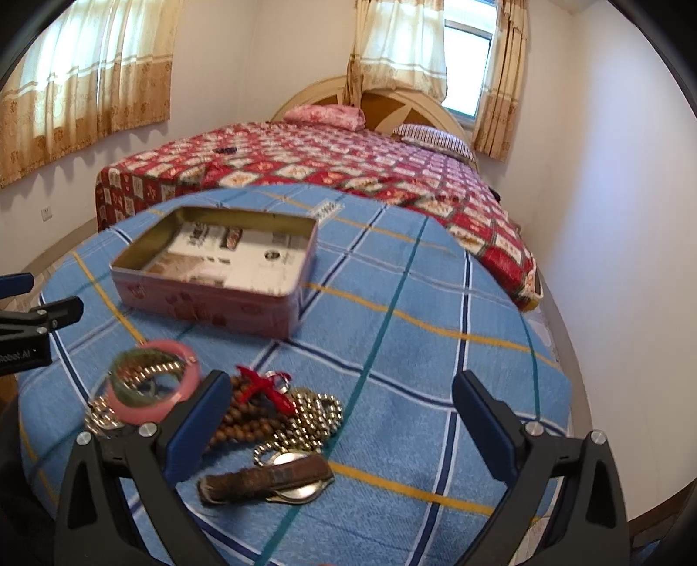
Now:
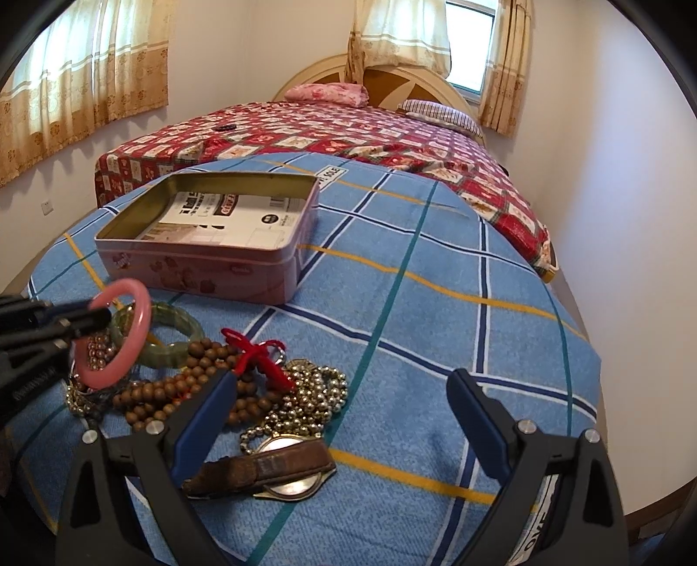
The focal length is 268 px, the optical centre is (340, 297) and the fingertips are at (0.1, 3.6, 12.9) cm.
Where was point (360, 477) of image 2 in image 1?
[353, 484]
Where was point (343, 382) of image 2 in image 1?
[339, 407]
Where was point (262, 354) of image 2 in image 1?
[269, 385]
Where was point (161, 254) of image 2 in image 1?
[176, 290]
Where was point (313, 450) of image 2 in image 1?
[315, 462]
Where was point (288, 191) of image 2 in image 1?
[288, 228]
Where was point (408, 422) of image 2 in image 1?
[393, 440]
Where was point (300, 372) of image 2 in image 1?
[303, 399]
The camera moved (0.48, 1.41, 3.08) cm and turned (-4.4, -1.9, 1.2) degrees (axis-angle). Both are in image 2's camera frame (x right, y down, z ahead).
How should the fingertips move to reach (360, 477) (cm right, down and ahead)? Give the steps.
Match in image 1: (353, 484)
Lens distortion: too large to triangulate
Depth by eye ≈ 11.0 cm
Right of the camera ≈ 1.0 cm
Down from the camera ≈ 8.9 cm
From the fingertips = (right, down, depth) − fingertips = (1.0, 8.9, 11.0) − (0.1, 3.6, 12.9) = (0.9, 5.3, -1.9) cm
Is that point where the fingertips would close? no
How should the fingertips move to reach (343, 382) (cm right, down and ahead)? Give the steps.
Match in image 1: (339, 407)
Lens distortion: small
With the camera's turn undone = (339, 407) rotated by (4.4, 1.9, -1.2) degrees = (350, 384)
Shift in x = 350 − 343 = 7 px, too small to triangulate
Depth by eye ≈ 14.7 cm
Right of the camera = (x − centre x) × depth ÷ focal length = (343 − 340) × 14.7 ÷ 268 = 0.2 cm
Down from the camera = (y − centre y) × depth ÷ focal length = (382 − 297) × 14.7 ÷ 268 = 4.7 cm
From the fingertips = (right, down, depth) − fingertips = (0.2, 4.7, 14.7) − (0.1, 3.6, 12.9) = (0.1, 1.1, 1.8) cm
Is that point where the fingertips would close? maybe
